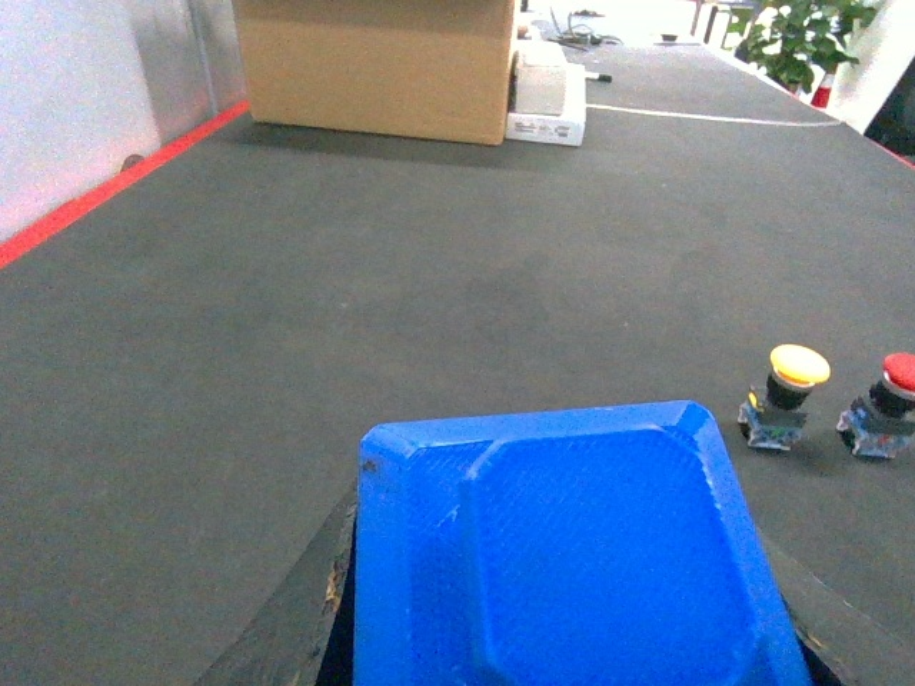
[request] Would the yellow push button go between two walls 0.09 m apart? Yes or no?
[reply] yes
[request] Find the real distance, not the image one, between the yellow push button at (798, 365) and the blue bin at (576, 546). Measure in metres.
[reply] 0.401 m
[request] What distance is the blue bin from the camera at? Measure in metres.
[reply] 0.064 m
